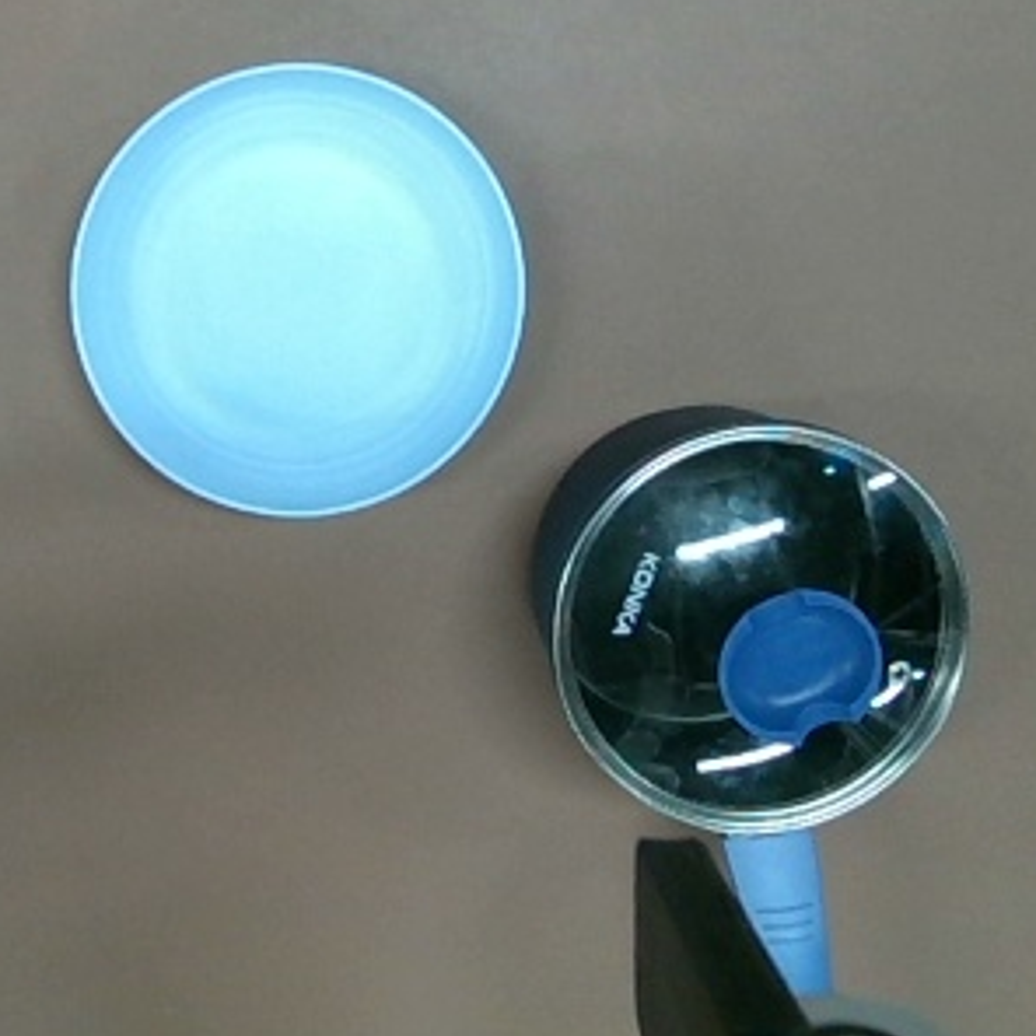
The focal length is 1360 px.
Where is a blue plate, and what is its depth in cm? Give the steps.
Location: (299, 285)
Edge pixels: (137, 452), (459, 130)
Span in pixels = sqrt((459 - 137)**2 + (452 - 130)**2) = 455 px
Physical span ~ 20.3 cm
Depth = focal length * physical span / span in pixels = 1360 * 20.3 / 455 = 60.7 cm
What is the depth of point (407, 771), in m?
0.645
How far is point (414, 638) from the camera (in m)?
0.639
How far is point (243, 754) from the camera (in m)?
0.643
